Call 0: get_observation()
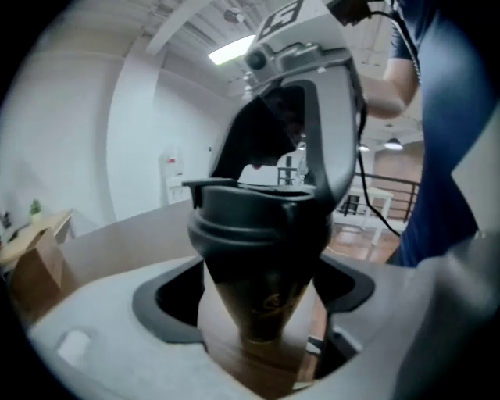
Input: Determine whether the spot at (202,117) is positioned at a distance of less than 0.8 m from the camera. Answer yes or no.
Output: no
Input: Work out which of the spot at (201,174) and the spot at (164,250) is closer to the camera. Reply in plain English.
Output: The closer one is the spot at (164,250).
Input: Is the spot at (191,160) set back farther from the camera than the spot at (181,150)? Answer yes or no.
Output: yes
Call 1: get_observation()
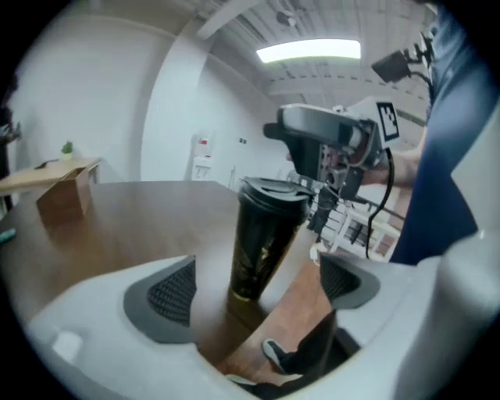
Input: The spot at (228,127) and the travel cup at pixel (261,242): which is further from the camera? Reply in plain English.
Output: The spot at (228,127) is more distant.
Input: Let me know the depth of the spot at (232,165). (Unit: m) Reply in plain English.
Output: 2.25 m.
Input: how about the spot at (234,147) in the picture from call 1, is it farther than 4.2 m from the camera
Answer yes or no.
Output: no
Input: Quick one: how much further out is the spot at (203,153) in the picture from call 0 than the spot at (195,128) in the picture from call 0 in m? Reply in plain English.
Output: Roughly 0.26 m.
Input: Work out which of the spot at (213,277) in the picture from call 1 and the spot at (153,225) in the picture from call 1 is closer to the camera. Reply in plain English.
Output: The spot at (213,277) in the picture from call 1 is closest.
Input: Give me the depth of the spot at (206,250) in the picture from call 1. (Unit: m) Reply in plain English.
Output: About 0.25 m from the camera.
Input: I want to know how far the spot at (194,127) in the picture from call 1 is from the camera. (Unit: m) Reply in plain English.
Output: Roughly 1.47 m from the viewpoint.
